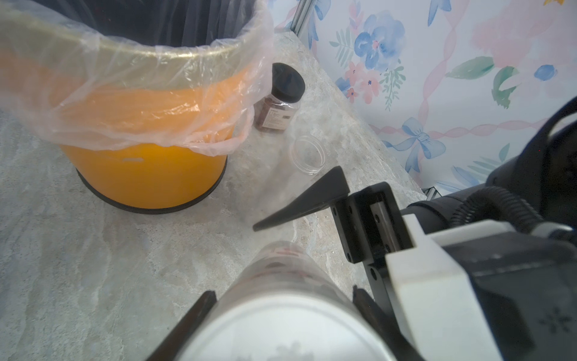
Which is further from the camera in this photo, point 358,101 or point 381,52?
point 358,101

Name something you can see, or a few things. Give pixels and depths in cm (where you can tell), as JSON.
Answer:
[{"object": "clear empty round container", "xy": [307, 155]}, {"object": "black lid", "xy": [288, 83], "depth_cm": 40.5}, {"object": "white lid", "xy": [280, 313]}]

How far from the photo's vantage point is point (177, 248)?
317 millimetres

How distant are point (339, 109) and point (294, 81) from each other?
0.27m

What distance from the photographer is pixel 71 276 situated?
0.26 metres

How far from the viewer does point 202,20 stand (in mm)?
266

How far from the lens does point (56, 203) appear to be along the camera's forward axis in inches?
11.00

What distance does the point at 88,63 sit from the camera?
0.371 feet

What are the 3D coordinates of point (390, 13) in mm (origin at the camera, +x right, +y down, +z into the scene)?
(296, -443, 560)

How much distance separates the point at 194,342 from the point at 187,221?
0.31m

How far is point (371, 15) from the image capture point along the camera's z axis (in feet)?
1.94

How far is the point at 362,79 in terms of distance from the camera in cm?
68.1

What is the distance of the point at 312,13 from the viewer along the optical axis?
69.5cm

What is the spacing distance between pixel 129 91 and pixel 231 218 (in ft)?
0.87

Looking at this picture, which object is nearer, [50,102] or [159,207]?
[50,102]

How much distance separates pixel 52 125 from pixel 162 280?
236mm

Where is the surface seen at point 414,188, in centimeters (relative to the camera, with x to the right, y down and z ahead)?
(41.0, 1.3, 63.7)

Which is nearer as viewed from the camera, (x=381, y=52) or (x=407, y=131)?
(x=381, y=52)
